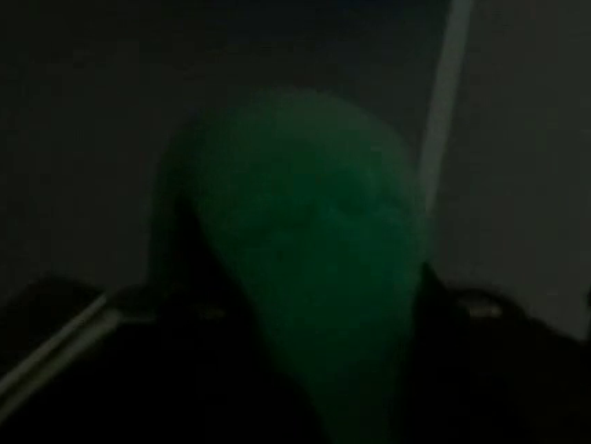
What's the camera's distance to the green sponge at x=309, y=196? Reply in plain English.
Somewhere near 142 mm.

Find the distance between the point at x=113, y=7 and the camera. Reply in plain English.
Roughly 268 mm from the viewpoint.

Please compute the straight-line distance between the point at x=59, y=368 and the green sponge at x=309, y=196. Reply in plain English.
Straight line: 44 mm.

Which is the more distant of the point at x=451, y=0 and the point at x=59, y=368? Reply in plain English.
The farther one is the point at x=451, y=0.

For this image, determine the depth of the point at x=8, y=247. Reply in plain English.
It's about 303 mm away.

Work out how far the point at x=464, y=141 is from the camera's viewpoint. Reply in plain English.
Around 320 mm.

Distance of the point at x=471, y=131 from the lens? Reply in plain English.
It's 319 mm away.

